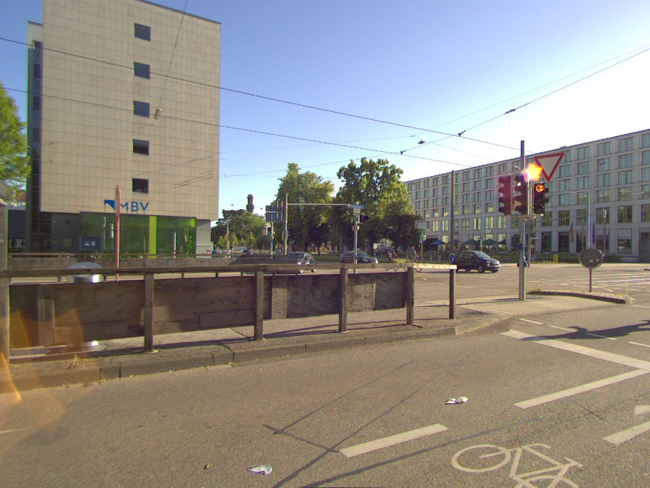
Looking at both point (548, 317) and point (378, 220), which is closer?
point (548, 317)

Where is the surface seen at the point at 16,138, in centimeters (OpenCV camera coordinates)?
(-2113, -697, 2839)

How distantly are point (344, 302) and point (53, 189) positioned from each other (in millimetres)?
35440

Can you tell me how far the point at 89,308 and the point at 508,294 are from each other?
426 inches

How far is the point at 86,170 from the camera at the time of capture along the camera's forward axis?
113ft

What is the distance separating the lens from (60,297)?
15.5ft

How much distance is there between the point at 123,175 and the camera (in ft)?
118

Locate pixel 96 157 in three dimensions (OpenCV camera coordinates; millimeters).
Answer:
(-19358, -7049, 34898)

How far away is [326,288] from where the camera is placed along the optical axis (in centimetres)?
639

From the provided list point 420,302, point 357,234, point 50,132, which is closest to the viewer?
point 420,302

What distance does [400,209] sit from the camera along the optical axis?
58.1 metres

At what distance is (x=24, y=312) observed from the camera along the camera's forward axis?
4559mm

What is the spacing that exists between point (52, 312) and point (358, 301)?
4194 millimetres

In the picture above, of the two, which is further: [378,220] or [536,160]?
[378,220]

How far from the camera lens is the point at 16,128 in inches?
1153

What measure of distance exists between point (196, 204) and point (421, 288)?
29.7 m

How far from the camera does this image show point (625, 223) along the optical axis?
237 feet

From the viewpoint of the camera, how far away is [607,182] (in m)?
74.8

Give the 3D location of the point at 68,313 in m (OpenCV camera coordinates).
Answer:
(-2.96, 0.77, 4.73)

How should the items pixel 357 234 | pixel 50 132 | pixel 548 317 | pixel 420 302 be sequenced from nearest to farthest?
pixel 548 317 → pixel 420 302 → pixel 50 132 → pixel 357 234

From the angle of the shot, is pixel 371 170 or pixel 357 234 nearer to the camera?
pixel 371 170

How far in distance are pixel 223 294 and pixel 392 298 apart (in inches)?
118

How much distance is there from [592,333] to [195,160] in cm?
3719
